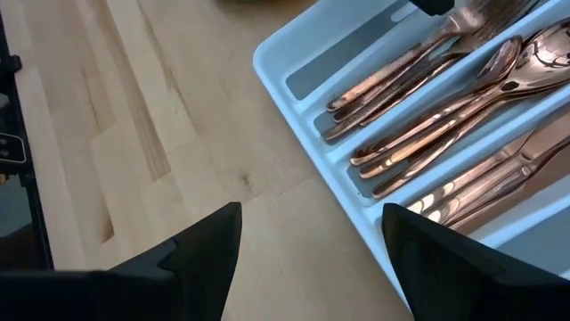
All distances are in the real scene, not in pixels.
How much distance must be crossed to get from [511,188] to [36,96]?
579 millimetres

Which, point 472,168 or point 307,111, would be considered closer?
point 472,168

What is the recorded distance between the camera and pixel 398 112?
9.29 inches

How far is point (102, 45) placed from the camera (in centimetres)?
39.5

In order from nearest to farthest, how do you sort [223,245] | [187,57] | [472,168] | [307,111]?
1. [223,245]
2. [472,168]
3. [307,111]
4. [187,57]

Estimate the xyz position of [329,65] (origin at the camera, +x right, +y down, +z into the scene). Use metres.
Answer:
(0.044, -0.099, 0.291)

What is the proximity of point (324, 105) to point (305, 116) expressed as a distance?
0.068 feet

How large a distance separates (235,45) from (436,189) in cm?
26.1

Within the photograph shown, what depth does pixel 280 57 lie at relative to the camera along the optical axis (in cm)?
28.3

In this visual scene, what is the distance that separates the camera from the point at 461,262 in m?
0.07

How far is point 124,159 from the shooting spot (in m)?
0.34

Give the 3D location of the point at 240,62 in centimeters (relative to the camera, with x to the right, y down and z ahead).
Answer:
(-5.2, -11.3, 32.6)

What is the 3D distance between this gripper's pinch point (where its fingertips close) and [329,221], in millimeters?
158

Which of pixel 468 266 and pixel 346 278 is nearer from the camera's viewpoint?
pixel 468 266

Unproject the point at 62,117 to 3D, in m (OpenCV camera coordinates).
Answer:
(-0.305, -0.062, 0.387)

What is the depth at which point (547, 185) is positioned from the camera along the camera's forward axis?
20.9 centimetres

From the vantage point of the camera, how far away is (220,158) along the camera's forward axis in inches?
12.07

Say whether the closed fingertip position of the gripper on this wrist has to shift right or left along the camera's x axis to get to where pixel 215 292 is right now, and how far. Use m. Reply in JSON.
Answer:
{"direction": "left", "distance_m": 0.030}

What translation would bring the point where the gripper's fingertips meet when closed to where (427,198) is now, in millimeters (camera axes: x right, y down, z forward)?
(102, 10, 118)

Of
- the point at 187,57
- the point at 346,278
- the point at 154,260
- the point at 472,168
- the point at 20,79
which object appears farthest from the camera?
the point at 20,79

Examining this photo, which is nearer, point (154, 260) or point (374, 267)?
point (154, 260)

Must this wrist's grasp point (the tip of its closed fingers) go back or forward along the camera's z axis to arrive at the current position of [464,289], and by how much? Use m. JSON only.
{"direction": "back", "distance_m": 0.045}

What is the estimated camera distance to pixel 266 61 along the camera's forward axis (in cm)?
27.3

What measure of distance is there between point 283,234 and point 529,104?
0.23 meters

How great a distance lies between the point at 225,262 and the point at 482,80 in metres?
0.24

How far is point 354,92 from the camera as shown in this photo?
0.884 feet

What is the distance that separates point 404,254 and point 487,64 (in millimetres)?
208
